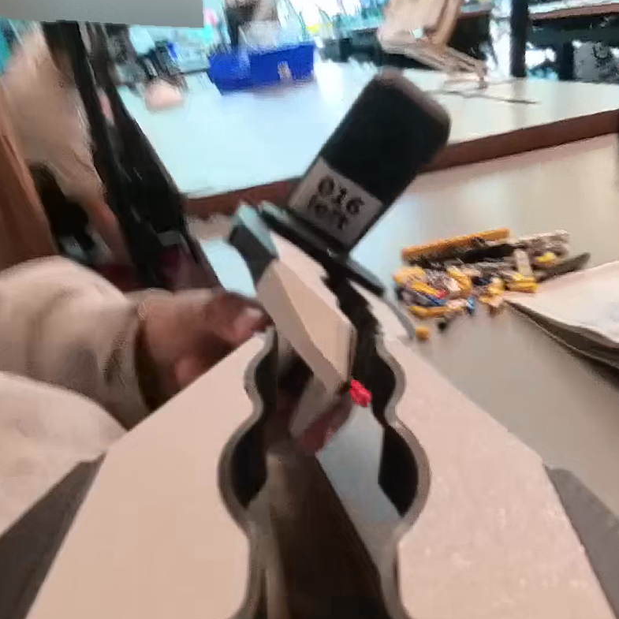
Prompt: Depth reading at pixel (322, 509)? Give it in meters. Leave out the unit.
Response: 0.310

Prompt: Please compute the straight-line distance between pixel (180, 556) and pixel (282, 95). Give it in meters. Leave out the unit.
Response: 1.786

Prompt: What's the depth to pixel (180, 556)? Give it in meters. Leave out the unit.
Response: 0.076

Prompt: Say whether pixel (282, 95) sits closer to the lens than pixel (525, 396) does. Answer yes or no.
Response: No

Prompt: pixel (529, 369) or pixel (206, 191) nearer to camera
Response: pixel (529, 369)

